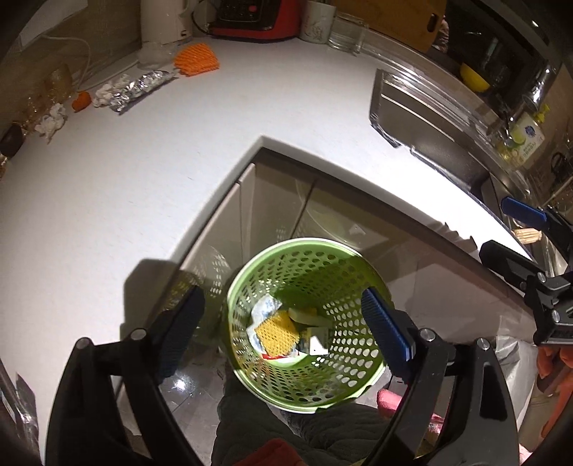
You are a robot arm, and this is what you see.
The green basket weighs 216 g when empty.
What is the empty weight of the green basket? 216 g
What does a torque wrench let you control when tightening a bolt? The amount of torque applied
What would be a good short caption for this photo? A gripper's black fingers reach over a kitchen counter and a basket of cleaning items.
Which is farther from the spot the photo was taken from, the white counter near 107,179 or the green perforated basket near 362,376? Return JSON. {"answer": "green perforated basket"}
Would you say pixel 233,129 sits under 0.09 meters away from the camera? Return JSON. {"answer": false}
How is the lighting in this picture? Bright, with soft shadows on the counter
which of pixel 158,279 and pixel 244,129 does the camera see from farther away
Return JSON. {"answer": "pixel 244,129"}
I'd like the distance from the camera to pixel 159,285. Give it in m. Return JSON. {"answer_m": 0.142}
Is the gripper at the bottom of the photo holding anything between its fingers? No, there is nothing gripped between its black fingers.
